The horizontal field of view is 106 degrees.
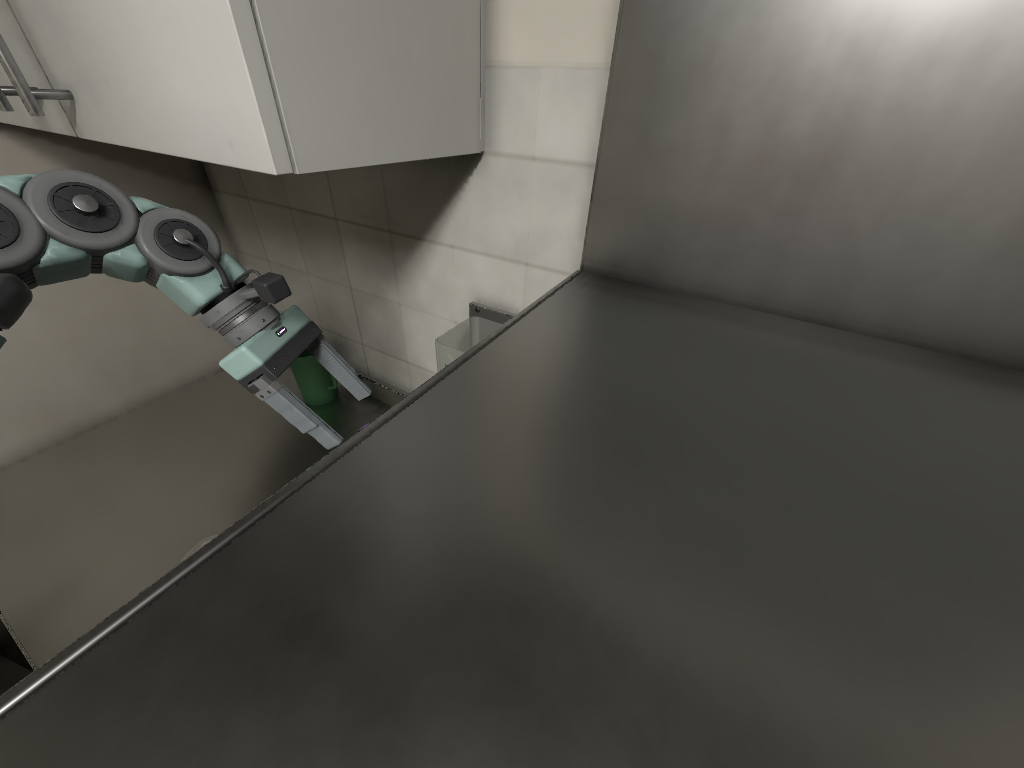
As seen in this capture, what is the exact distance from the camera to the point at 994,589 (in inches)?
6.67

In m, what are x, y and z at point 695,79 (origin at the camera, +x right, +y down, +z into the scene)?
(0.161, -0.268, 0.341)

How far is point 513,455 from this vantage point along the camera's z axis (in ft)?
0.72

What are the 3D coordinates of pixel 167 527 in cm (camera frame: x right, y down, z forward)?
(-63.5, 26.5, 71.5)

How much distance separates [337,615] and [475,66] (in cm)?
60.9

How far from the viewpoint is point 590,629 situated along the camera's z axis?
0.490 ft

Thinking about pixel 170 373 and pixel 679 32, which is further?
pixel 170 373

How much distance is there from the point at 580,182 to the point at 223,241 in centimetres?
100.6

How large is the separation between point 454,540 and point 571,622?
60 millimetres

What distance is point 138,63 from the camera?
0.36 metres

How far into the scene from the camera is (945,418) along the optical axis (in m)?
0.27

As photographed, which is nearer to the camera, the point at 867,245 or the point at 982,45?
the point at 982,45

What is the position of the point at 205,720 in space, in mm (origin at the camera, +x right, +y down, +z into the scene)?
(-97, 107, 123)

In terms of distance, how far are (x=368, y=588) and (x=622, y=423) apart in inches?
6.59

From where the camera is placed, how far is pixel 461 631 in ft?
0.48

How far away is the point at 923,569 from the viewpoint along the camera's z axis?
17.6cm

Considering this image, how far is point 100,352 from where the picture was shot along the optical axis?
89.3cm

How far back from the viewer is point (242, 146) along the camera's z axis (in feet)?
1.12

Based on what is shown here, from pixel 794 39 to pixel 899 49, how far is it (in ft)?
0.23

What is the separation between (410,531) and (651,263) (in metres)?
0.39

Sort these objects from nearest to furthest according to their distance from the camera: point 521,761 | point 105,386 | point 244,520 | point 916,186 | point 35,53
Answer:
point 521,761
point 244,520
point 916,186
point 35,53
point 105,386

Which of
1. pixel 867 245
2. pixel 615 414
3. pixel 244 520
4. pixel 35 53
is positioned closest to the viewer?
pixel 244 520

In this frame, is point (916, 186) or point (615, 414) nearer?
point (615, 414)
